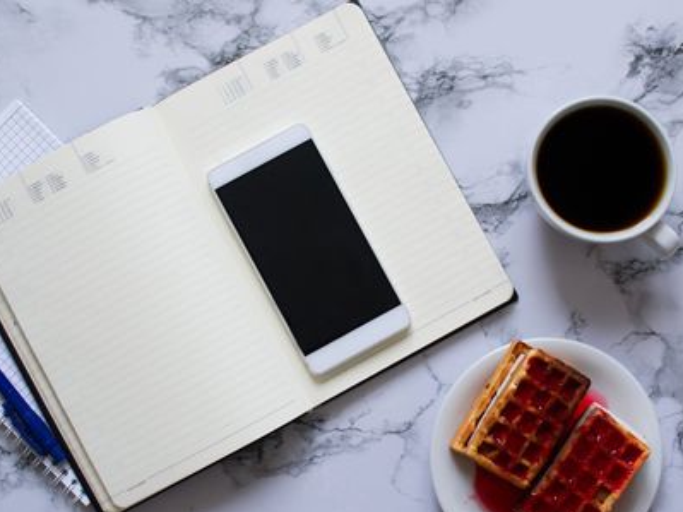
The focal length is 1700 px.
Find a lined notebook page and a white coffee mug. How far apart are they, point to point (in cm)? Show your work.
Lined notebook page: pixel (129, 307), depth ≈ 104.3 cm
White coffee mug: pixel (646, 223), depth ≈ 100.4 cm
Offset in the image plane ≈ 31.3 cm
Depth offset = 104.3 - 100.4 = 3.9 cm
Total distance = √(offset in the image plane² + depth offset²) = √(31.3² + 3.9²) = 31.5 cm
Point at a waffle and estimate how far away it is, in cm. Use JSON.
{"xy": [521, 415], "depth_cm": 102.8}
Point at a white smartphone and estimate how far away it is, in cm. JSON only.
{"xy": [308, 250], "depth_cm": 104.7}
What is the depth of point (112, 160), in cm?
103.6
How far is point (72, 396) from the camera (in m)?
1.050
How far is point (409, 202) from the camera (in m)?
1.055
